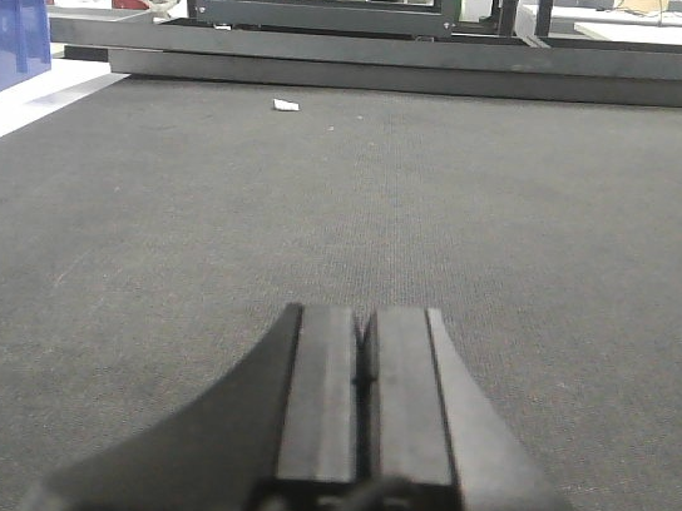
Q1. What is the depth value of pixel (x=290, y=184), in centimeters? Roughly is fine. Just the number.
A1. 58

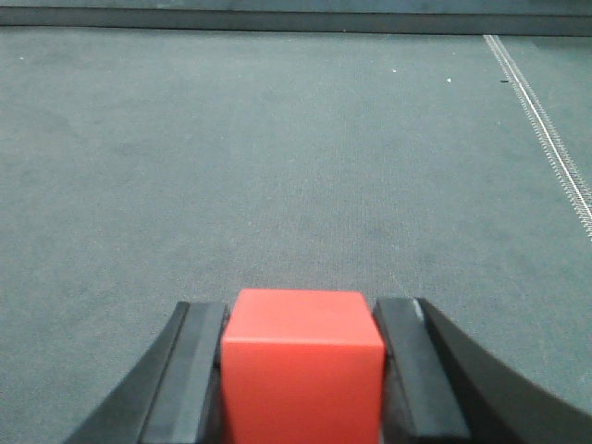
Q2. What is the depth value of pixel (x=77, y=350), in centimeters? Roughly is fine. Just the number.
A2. 39

